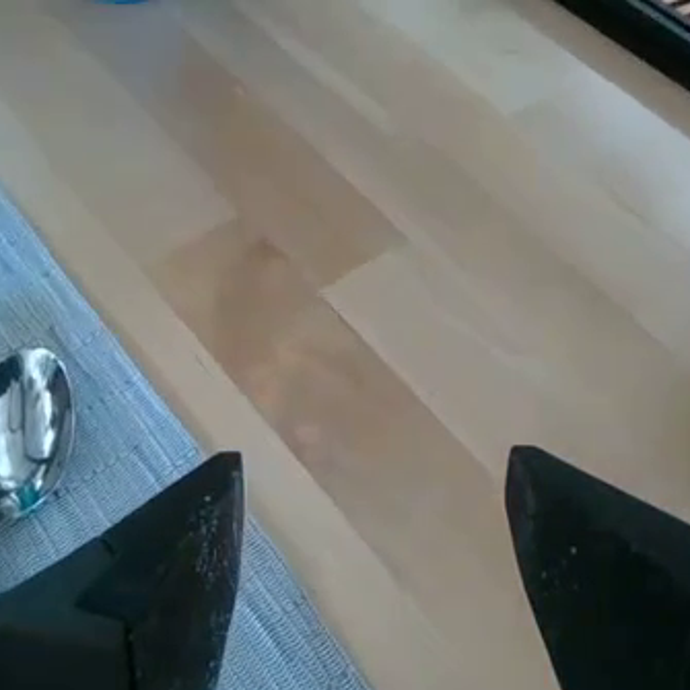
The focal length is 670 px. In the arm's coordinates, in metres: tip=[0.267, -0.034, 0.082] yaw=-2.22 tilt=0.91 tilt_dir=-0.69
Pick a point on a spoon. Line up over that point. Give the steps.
Spoon: at (1, 464)
Where the gripper would land: (329, 613)
Offset right in the image ≈ -0.102 m
Offset up in the image ≈ 0.040 m
Image right, in the arm's axes = (cos(yaw), sin(yaw)) = (cos(-2.22), sin(-2.22)) = (-0.605, -0.797)
Image up, in the arm's axes = (-sin(yaw), cos(yaw)) = (0.797, -0.605)
Move = offset right * image right + offset up * image up = -0.102 * (-0.605, -0.797) + 0.040 * (0.797, -0.605) = (0.094, 0.057) m
New position = tip + move = (0.267, -0.034) + (0.094, 0.057) = (0.361, 0.023) m
Distance to move = sqrt(0.094^2 + 0.057^2) = 0.110 m
Lined up before the move (within 0.02 m)? 0.110 >= 0.02, so no
